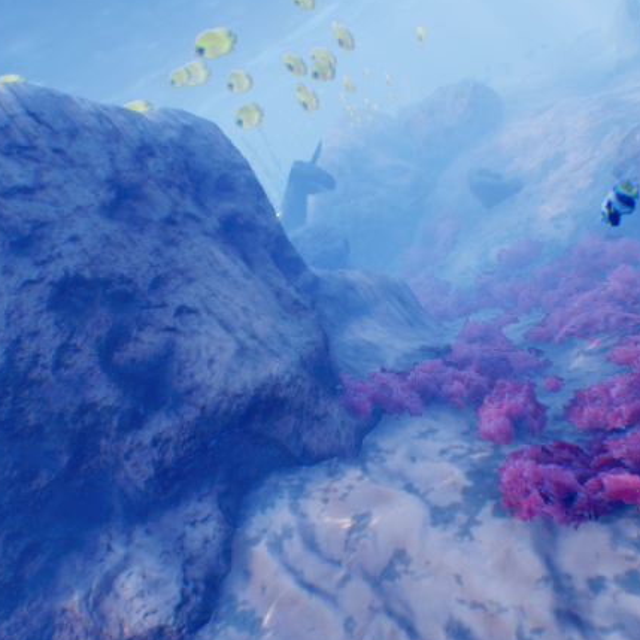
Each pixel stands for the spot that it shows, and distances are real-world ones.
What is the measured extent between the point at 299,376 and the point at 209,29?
27.5 meters

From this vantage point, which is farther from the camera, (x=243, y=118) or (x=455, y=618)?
(x=243, y=118)

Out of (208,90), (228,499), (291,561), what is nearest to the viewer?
(291,561)

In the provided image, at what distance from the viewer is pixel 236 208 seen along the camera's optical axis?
9351mm

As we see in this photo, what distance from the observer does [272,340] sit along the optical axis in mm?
7236

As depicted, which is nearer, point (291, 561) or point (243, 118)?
point (291, 561)

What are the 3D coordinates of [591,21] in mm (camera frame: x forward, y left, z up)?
(68955, -41068, 44913)

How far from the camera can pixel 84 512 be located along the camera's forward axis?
23.3 feet

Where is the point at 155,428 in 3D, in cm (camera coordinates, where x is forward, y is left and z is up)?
(661, 216, -147)

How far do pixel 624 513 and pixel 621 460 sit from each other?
52 cm

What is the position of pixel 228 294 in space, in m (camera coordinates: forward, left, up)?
(7.58, 1.38, 0.39)

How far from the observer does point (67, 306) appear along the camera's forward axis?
6.58 metres

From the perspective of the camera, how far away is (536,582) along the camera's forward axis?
13.8ft

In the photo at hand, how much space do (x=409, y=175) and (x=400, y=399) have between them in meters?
18.5

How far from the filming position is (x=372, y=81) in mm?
66983

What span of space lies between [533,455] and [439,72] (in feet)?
202

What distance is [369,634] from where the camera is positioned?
4729 millimetres

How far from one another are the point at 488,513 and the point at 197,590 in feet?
12.2

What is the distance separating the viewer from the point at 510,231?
1706cm

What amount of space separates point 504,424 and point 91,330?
18.6 feet

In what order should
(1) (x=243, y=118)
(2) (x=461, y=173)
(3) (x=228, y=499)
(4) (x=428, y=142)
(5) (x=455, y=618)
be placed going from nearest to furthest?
(5) (x=455, y=618)
(3) (x=228, y=499)
(1) (x=243, y=118)
(2) (x=461, y=173)
(4) (x=428, y=142)

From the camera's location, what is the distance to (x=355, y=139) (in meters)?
25.9

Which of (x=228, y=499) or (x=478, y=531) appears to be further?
(x=228, y=499)
